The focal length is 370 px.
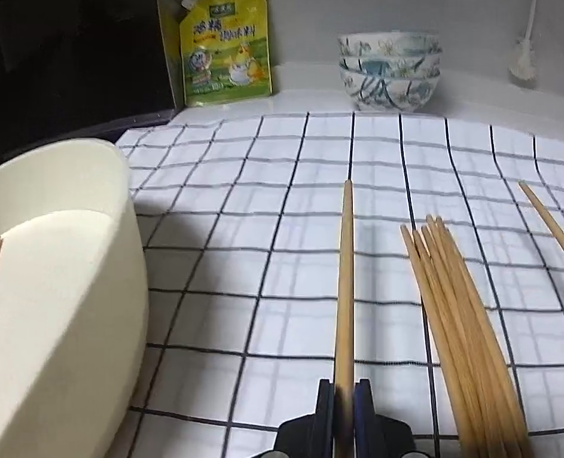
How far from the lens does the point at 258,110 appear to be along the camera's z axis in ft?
1.490

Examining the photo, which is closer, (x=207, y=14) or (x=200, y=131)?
(x=200, y=131)

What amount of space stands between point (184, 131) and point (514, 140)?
35.0 centimetres

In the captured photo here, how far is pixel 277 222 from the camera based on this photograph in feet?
0.851

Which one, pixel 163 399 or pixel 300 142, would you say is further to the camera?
pixel 300 142

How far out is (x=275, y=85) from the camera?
1.651 feet

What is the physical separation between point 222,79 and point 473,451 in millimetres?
500

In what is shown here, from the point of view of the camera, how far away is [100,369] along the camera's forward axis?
123 millimetres

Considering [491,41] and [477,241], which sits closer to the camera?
[477,241]

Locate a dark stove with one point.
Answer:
(14, 46)

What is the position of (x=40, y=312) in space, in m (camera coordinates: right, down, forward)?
(-0.151, 0.042, 0.186)

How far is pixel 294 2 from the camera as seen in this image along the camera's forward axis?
436 millimetres

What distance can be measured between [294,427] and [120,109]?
52.2 centimetres

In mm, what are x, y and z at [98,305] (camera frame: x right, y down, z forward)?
(-69, 25, 122)

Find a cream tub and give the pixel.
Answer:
(105, 232)

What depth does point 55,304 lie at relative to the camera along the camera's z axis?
190 millimetres

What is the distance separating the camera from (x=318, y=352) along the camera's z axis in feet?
0.569

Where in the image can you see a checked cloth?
(554, 165)

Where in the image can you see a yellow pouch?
(227, 46)

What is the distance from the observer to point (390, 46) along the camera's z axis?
32.8 cm

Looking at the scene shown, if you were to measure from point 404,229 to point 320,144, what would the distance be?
0.137 metres
